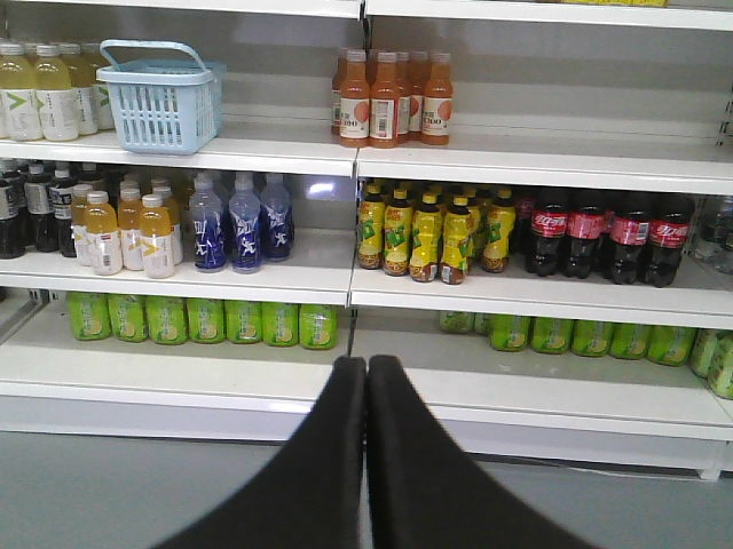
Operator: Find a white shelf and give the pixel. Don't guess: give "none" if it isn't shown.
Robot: column 288, row 154
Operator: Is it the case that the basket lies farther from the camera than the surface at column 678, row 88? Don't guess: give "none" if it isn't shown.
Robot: Nope.
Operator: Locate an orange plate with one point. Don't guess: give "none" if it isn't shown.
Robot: none
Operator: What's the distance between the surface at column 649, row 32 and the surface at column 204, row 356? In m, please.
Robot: Straight line: 1.26 meters.
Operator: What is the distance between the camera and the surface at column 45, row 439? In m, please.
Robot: About 1.37 meters.
